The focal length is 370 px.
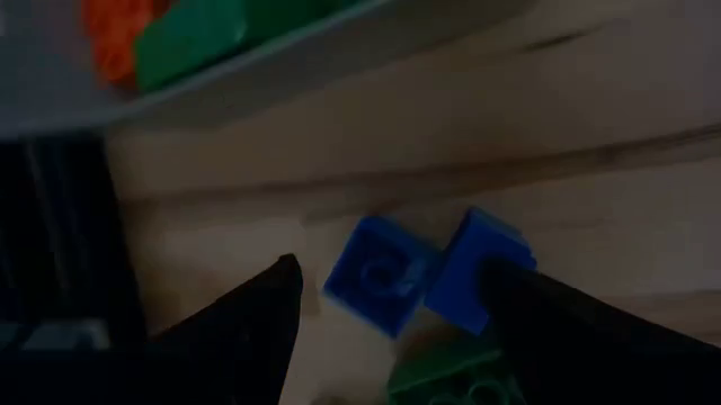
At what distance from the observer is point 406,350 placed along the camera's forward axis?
0.475ft

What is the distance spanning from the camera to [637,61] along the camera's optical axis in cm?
10.8

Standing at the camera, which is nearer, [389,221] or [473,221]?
[473,221]

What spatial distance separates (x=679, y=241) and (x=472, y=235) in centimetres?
6.8

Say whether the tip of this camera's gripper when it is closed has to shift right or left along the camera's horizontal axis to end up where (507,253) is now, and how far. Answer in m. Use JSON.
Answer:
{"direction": "right", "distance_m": 0.031}

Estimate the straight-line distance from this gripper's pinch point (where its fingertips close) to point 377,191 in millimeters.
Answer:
38

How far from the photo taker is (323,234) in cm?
14.7

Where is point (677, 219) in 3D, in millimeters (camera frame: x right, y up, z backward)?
(98, -4, -112)

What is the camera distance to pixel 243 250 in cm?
15.9

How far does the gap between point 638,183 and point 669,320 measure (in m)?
0.046

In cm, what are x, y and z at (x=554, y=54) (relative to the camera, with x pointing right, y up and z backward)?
(6.1, 4.8, -11.4)

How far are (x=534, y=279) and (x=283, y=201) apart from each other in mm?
100

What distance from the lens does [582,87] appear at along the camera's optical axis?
113mm

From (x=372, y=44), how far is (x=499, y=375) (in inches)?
4.62

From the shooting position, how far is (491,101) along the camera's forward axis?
122 millimetres

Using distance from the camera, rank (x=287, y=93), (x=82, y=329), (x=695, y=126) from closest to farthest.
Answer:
(x=695, y=126), (x=287, y=93), (x=82, y=329)

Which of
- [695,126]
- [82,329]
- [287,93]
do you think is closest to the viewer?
[695,126]

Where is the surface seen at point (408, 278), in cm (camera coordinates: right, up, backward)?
(1.4, -2.3, -11.4)

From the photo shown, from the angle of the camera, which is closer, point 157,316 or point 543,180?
point 543,180

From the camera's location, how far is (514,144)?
12.2cm

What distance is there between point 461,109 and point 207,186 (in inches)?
4.33

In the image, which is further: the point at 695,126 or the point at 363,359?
the point at 363,359

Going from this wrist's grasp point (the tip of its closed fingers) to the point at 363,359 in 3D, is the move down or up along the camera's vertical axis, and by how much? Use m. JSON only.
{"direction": "down", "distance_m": 0.045}

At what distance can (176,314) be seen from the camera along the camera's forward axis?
0.579ft

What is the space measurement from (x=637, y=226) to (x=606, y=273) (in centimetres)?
1.8

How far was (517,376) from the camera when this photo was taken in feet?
0.283

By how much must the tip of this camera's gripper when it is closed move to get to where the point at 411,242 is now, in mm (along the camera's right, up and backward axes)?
(6, 7, -13)
